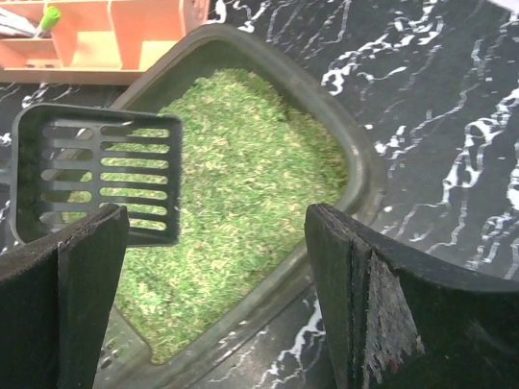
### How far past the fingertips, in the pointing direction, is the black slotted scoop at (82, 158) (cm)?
roughly 10.2 cm

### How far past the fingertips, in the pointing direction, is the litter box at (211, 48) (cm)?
roughly 24.7 cm

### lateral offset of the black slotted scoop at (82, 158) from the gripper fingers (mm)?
left: 97 mm

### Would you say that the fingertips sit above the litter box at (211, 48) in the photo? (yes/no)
no

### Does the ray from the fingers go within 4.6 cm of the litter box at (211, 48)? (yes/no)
no

